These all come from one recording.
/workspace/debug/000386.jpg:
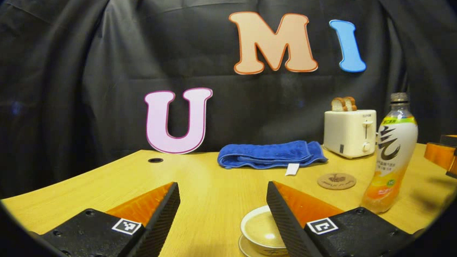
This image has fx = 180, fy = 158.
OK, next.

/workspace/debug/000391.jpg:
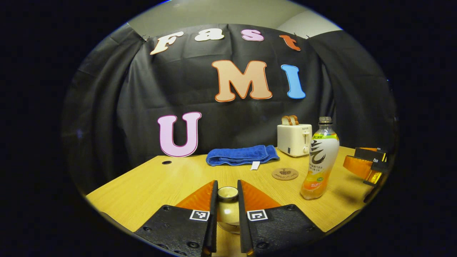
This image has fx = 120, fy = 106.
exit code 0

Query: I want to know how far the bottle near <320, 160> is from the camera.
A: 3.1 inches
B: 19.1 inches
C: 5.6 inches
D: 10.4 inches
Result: C
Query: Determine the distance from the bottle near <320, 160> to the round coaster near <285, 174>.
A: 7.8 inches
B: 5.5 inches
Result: A
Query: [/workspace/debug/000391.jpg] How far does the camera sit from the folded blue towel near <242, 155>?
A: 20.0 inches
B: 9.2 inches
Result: A
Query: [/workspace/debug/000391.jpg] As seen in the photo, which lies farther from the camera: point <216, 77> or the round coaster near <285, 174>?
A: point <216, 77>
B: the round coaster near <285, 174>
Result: A
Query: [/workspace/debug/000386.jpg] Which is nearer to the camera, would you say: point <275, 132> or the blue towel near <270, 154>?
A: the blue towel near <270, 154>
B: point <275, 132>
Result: A
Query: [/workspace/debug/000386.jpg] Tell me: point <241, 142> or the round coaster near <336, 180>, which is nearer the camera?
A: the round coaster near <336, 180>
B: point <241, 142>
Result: A
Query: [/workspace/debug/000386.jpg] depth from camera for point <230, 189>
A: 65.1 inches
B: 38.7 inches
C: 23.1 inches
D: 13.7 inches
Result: D
